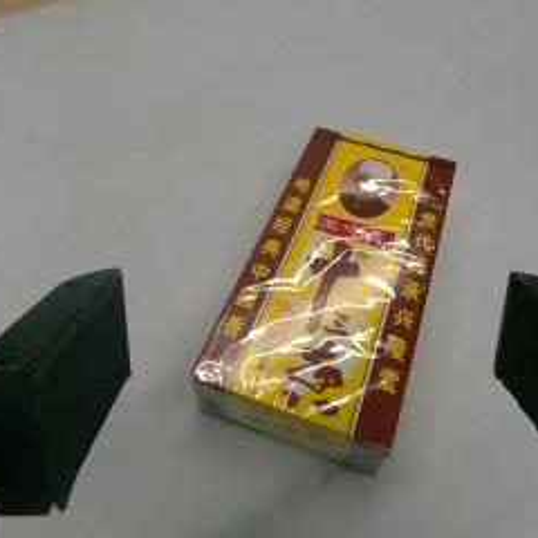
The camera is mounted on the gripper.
Do you know how wide the box is (inches)? Digits only. Answer: 2.3
